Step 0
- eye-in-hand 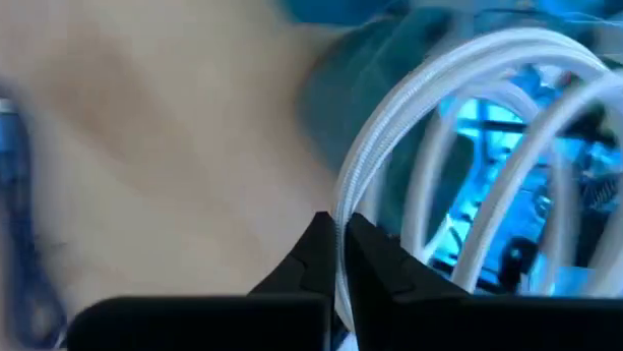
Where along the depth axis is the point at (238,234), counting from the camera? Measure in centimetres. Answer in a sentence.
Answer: The point at (238,234) has a depth from the camera of 27.4cm.
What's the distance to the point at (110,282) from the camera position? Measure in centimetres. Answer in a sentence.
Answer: The depth of the point at (110,282) is 21.3cm.
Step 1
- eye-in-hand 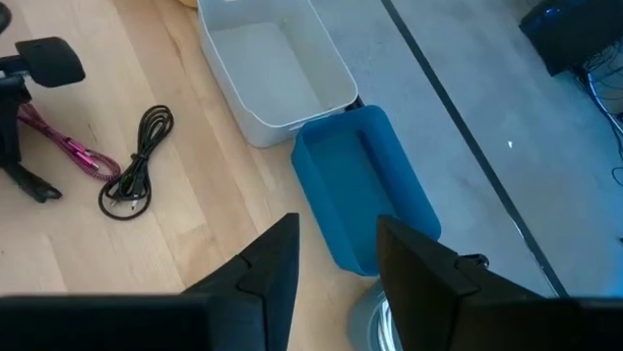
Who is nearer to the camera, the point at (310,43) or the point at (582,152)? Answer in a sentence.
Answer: Between the point at (310,43) and the point at (582,152), the lens is nearest to the point at (310,43).
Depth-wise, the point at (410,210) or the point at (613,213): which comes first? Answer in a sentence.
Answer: Of the point at (410,210) and the point at (613,213), nearest the camera position is the point at (410,210).
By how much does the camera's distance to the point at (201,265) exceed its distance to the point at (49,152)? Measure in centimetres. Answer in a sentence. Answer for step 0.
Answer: The additional distance from the camera to the point at (201,265), beyond the point at (49,152), is 7.6cm.
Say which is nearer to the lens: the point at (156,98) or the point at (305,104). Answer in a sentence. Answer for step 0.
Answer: Looking at the point at (156,98) and the point at (305,104), the camera sits closer to the point at (156,98).
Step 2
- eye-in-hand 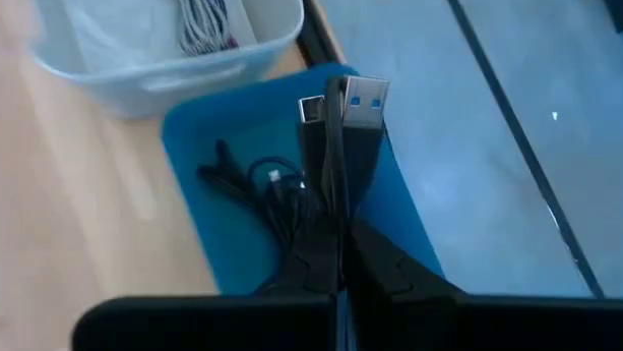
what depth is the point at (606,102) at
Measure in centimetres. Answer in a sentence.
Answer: In this image, the depth of the point at (606,102) is roughly 170.8cm.
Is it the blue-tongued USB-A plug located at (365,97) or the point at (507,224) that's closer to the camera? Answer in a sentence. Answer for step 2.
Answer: For the blue-tongued USB-A plug located at (365,97) versus the point at (507,224), closer to the camera is the blue-tongued USB-A plug located at (365,97).
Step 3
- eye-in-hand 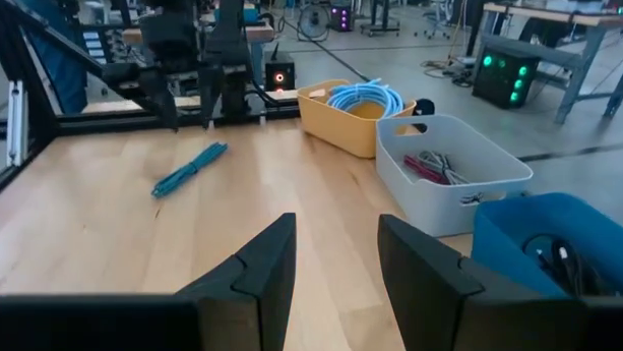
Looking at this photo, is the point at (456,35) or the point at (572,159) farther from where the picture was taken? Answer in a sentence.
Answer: Of the point at (456,35) and the point at (572,159), the camera is farther from the point at (456,35).
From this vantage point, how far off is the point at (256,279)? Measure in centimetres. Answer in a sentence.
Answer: In this image, the depth of the point at (256,279) is roughly 6.4cm.
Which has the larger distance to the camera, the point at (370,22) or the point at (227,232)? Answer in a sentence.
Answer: For the point at (370,22) versus the point at (227,232), the deeper object is the point at (370,22).
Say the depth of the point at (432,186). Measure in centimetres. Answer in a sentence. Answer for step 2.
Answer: By my estimate, the point at (432,186) is 128.3cm from the camera.
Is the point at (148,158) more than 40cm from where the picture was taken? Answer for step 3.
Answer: yep
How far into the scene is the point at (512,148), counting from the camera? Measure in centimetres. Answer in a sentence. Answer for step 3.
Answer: The point at (512,148) is at a depth of 245.8cm.
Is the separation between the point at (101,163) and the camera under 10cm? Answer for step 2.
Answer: nope
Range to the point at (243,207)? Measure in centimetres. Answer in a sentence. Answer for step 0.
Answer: Along the camera's viewing axis, the point at (243,207) is 27.3cm out.
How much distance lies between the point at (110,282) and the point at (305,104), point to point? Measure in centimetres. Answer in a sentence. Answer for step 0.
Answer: The estimated distance from the point at (305,104) to the point at (110,282) is 18.6cm.
